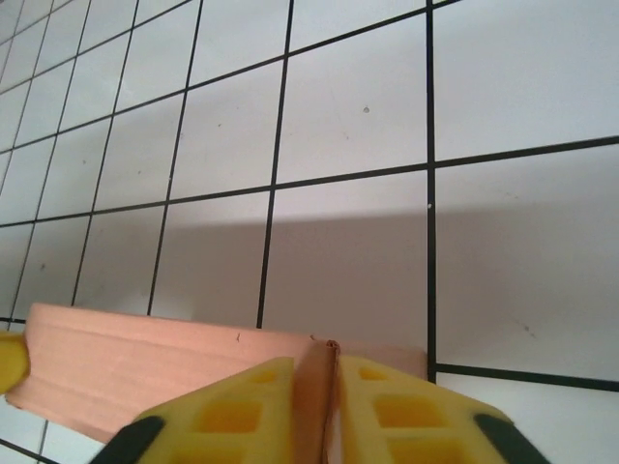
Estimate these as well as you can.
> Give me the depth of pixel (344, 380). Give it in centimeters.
7.7 centimeters.
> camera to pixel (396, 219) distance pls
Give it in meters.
0.201 meters.
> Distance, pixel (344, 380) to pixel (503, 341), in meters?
0.116 meters.
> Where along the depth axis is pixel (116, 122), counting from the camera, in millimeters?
361 millimeters.
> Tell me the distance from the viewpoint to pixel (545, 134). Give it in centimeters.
17.5 centimeters.
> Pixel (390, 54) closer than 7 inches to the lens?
No.
